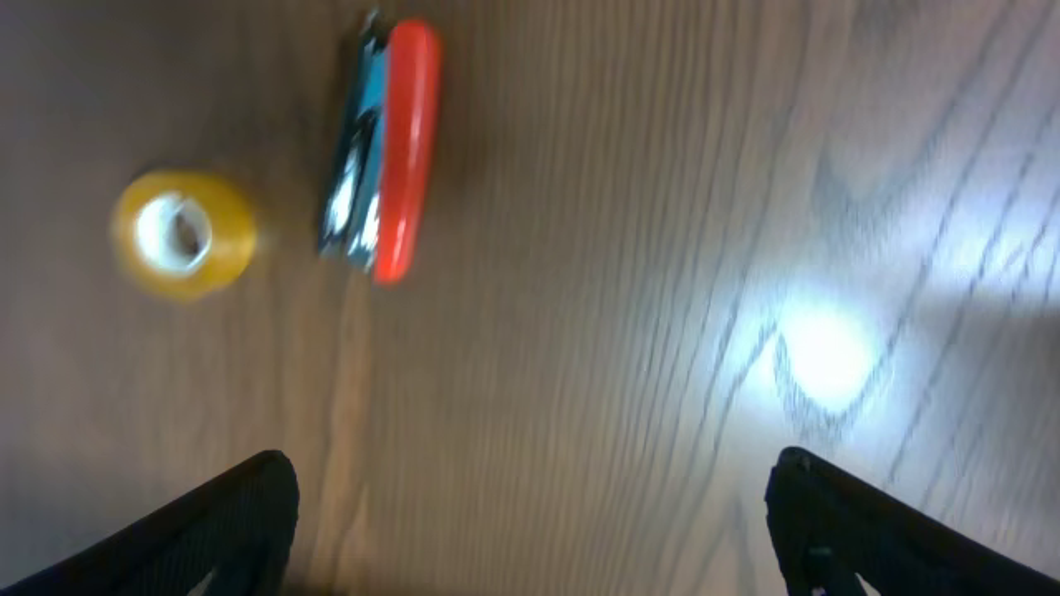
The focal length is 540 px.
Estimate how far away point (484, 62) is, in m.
0.221
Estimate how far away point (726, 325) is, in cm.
23.5
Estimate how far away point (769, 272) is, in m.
0.228
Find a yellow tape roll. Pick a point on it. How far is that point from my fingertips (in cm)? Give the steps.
Where the fingertips would meet: at (524, 493), depth ≈ 9.5 cm
Yellow tape roll: at (183, 224), depth ≈ 25.3 cm
Forward = object depth - fingertip depth = 25.3 - 9.5 = 15.8 cm
Right of the fingertips ≈ -16.2 cm
Down from the fingertips ≈ -6.9 cm
Straight-line distance = √(forward² + right² + down²) = √(15.8² + (-16.2)² + (-6.9)²) = 23.7 cm
